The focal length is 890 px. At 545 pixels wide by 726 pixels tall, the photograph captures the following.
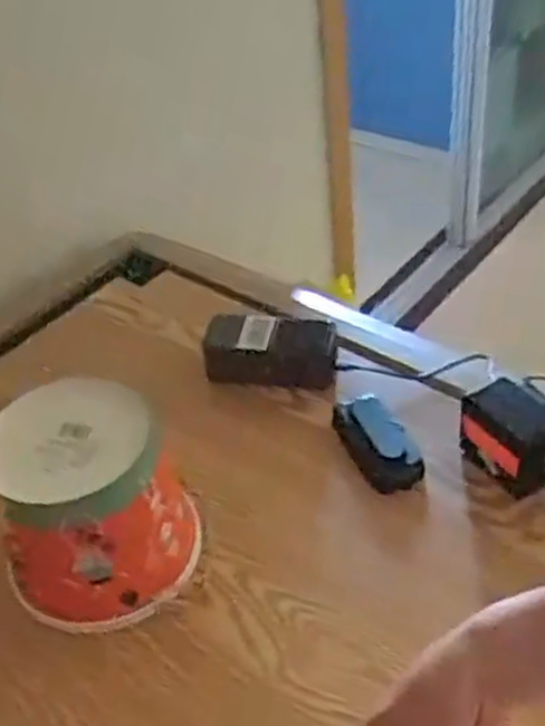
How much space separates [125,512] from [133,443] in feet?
0.175

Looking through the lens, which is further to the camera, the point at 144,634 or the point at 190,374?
the point at 190,374

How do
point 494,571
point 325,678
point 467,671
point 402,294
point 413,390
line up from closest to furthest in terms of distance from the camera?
point 467,671 < point 325,678 < point 494,571 < point 413,390 < point 402,294

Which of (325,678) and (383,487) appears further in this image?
(383,487)

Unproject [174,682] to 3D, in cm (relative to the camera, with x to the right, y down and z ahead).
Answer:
(-7.3, 24.0, 65.6)

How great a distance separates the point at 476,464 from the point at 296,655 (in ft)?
0.759

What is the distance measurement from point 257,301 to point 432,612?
44.9 cm

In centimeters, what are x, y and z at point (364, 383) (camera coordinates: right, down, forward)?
(8.8, 2.0, 85.4)

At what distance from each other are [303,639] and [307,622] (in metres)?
0.016

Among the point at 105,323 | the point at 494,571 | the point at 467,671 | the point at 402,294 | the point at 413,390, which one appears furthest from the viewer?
the point at 402,294

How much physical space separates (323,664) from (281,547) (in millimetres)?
115

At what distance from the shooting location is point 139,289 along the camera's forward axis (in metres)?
1.027

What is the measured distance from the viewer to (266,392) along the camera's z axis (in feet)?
2.910

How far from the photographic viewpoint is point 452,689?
0.456 meters

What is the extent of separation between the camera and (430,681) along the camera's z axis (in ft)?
1.499

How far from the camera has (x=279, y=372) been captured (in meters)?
0.887

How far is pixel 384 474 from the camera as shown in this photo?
792 millimetres

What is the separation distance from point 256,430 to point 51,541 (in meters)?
0.265

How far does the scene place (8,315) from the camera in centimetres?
151.3

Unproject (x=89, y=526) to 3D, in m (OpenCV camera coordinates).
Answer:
(-0.132, 0.119, 0.637)

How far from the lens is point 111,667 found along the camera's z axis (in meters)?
0.674

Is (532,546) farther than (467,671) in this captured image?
Yes

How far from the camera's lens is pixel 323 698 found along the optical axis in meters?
0.636
